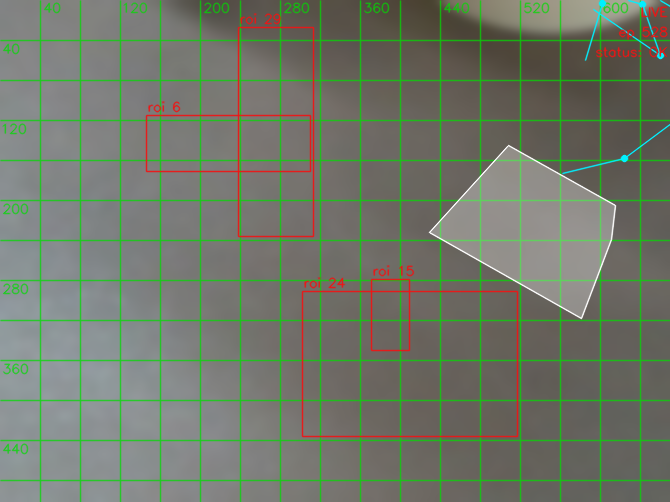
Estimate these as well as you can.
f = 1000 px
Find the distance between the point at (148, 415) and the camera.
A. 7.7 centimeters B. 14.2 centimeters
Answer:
B.
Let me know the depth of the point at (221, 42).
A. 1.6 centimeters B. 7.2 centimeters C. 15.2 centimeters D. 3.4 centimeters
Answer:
C.
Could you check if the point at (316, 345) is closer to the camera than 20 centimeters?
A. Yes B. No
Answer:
A.
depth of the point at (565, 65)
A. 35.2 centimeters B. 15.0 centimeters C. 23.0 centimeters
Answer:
B.
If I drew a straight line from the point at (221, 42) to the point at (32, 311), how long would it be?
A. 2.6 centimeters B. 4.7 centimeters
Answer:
B.
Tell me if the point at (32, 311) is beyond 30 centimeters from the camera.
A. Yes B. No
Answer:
B.
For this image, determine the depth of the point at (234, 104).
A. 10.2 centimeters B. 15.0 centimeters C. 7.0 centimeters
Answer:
B.
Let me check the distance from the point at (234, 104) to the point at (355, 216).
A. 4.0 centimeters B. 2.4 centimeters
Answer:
B.
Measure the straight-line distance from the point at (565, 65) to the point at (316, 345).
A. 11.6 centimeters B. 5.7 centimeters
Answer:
B.
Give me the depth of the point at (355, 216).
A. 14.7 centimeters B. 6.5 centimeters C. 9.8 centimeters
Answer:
A.
